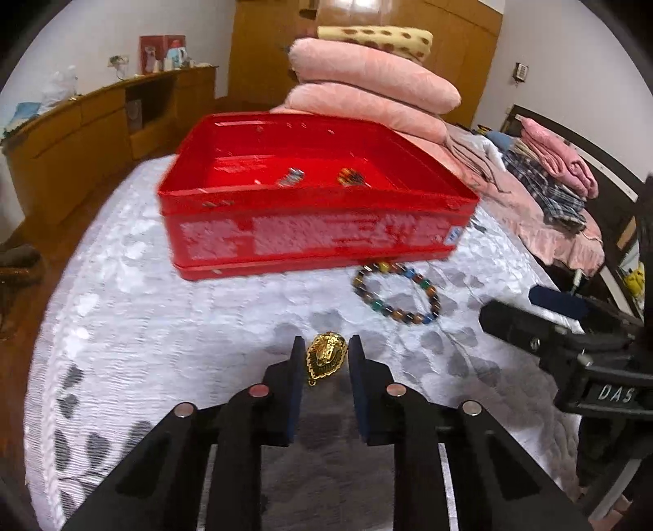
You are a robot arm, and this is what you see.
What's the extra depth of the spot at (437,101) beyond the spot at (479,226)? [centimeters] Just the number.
39.9
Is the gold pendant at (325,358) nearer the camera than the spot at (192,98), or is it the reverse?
gold pendant at (325,358)
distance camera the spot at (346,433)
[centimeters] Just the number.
11.1
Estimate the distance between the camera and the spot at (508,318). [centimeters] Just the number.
9.5
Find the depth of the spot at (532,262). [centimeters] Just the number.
26.4
